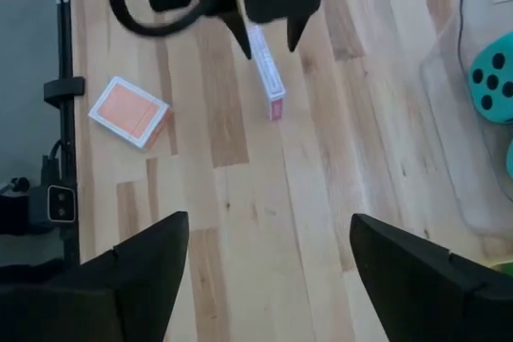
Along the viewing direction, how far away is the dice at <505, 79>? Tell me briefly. Roughly 31.6 cm.
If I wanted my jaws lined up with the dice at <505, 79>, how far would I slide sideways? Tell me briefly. Just about 26.2 cm to the right.
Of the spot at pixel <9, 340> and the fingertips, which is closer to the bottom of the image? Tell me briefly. The spot at pixel <9, 340> is closer to the bottom edge than the fingertips.
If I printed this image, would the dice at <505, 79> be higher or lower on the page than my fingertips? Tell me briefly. The dice at <505, 79> is higher in the image.
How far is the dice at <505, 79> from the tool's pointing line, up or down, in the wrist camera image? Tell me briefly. Moving 3.6 cm up aligns it.
